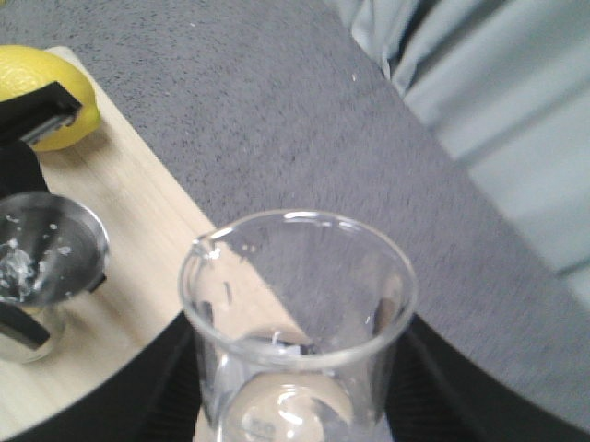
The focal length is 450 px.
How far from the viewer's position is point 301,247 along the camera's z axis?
0.124 meters

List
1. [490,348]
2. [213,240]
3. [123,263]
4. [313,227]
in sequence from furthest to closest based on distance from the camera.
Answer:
[490,348] > [123,263] > [313,227] > [213,240]

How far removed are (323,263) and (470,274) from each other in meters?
0.413

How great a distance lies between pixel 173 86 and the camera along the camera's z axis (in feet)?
1.369

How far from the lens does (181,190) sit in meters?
0.357

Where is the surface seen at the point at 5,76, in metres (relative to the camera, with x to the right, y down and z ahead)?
(-0.170, -0.078, 0.264)

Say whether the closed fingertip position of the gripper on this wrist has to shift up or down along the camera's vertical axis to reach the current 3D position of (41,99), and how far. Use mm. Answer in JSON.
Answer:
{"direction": "up", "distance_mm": 86}

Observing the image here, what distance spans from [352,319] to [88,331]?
23.3cm

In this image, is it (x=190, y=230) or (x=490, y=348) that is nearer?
(x=190, y=230)

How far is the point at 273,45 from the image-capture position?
0.499 meters

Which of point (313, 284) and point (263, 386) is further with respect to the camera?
point (313, 284)

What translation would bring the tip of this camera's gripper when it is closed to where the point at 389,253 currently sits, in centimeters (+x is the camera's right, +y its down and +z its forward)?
(4.1, -1.2, 9.2)

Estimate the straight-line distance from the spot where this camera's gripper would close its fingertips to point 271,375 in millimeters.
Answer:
31

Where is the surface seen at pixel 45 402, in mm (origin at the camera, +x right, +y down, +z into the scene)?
(-148, 112, 266)

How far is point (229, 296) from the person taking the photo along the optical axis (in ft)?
0.354

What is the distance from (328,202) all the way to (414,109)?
0.201 metres

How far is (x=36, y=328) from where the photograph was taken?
187 mm

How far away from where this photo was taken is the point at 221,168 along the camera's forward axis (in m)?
0.404

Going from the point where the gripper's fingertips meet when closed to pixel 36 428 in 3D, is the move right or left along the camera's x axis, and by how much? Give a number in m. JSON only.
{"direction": "left", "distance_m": 0.038}

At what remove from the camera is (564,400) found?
476 mm

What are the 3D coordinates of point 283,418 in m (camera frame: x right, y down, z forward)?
(-0.003, 0.039, 0.086)

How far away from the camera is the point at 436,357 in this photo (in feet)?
0.278

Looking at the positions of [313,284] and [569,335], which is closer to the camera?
[313,284]

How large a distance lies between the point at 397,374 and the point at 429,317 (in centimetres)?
36.7

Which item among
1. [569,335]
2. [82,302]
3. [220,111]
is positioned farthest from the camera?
[569,335]

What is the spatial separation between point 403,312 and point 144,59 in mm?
387

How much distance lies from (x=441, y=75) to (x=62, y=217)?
44.6 centimetres
